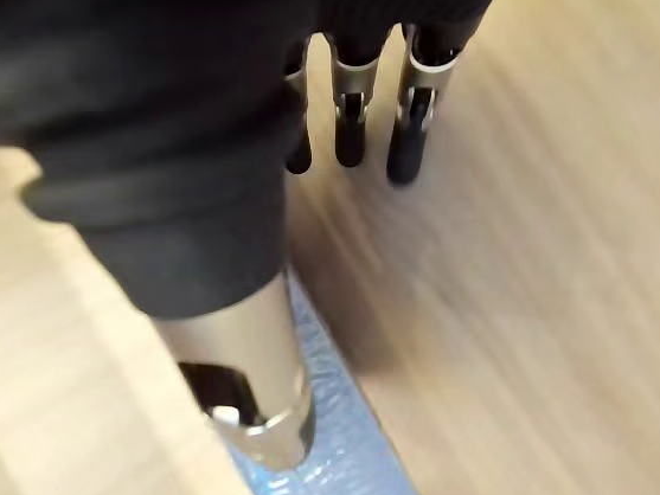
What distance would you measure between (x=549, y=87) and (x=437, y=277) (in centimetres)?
6.4

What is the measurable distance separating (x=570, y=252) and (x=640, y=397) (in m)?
0.046

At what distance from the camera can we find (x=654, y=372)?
103mm

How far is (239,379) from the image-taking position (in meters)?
0.054

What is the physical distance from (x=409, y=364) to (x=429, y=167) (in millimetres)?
72

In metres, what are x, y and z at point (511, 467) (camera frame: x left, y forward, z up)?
(-0.062, 0.124, -0.076)

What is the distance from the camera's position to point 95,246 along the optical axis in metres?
0.050

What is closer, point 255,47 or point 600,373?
point 255,47

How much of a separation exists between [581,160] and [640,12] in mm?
38

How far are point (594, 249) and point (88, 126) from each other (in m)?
0.122

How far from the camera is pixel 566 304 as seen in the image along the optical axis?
0.361ft

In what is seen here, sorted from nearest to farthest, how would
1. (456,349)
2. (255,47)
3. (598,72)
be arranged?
(255,47) → (598,72) → (456,349)

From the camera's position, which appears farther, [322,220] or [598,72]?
[322,220]

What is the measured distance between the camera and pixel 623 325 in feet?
0.342

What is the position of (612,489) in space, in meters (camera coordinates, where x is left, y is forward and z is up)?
(-0.088, 0.112, -0.076)

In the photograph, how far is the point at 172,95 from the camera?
0.042m

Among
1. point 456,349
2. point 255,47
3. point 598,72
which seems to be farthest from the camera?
point 456,349

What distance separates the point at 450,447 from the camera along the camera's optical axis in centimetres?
13.2

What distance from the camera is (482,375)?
0.406ft

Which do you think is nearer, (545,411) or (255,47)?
(255,47)

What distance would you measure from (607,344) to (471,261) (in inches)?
1.71

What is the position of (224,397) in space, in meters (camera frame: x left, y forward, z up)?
(0.017, 0.054, -0.024)

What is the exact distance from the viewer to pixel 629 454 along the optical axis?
0.108 m
